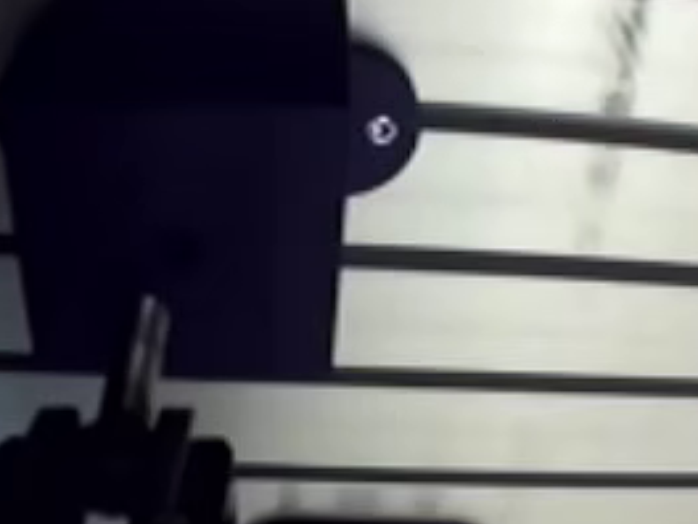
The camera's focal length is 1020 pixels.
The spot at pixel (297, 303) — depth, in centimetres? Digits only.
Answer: 23.3
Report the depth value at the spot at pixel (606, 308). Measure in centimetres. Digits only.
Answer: 32.8
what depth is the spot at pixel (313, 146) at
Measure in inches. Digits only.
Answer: 8.3
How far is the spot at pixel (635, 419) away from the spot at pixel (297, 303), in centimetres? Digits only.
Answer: 17.9
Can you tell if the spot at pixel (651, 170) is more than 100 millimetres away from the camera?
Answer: yes
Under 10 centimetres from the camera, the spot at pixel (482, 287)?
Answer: no
